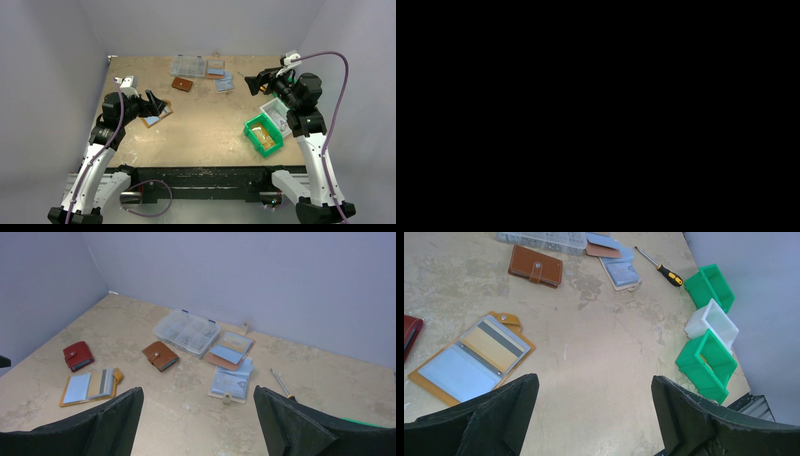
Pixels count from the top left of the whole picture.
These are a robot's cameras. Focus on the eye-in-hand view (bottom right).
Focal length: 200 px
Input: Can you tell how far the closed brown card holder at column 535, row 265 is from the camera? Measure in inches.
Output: 16.5 in
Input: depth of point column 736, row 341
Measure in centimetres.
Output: 78.1 cm
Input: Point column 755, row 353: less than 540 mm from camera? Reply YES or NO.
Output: NO
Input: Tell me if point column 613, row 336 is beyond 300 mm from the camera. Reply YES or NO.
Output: YES
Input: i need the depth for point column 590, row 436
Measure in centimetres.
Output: 39.3 cm
